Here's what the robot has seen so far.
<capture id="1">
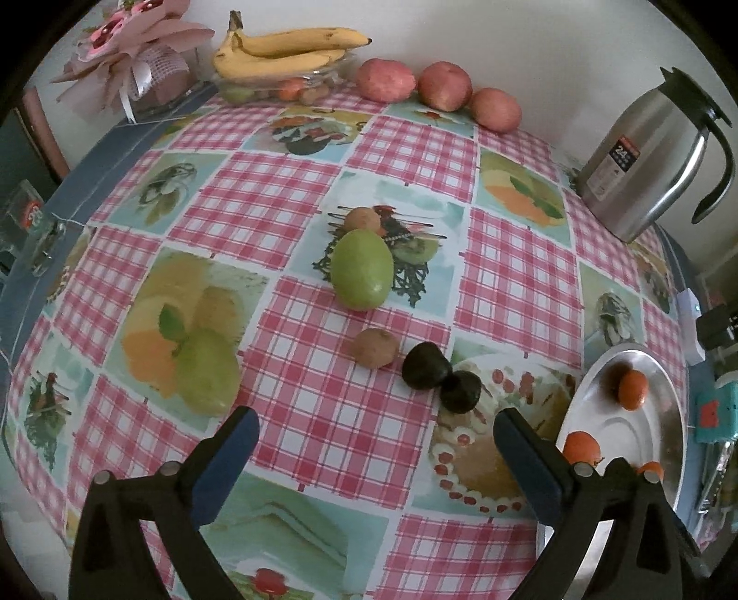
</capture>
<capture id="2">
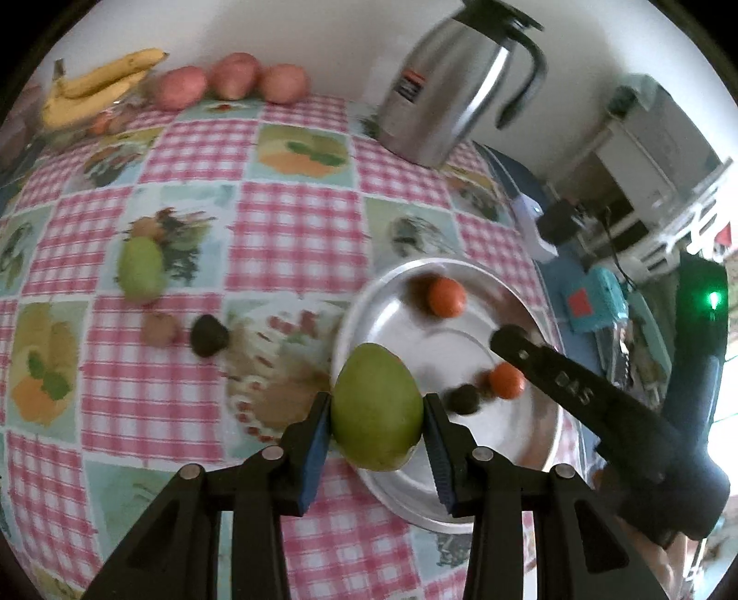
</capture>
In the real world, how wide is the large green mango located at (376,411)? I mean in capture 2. 0.035 m
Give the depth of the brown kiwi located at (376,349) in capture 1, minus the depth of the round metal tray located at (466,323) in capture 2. -0.108 m
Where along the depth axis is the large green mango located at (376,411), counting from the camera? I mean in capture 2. 0.098 m
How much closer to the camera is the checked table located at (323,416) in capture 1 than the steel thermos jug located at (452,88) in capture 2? 0.078 m
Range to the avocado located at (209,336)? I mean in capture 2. 0.160 m
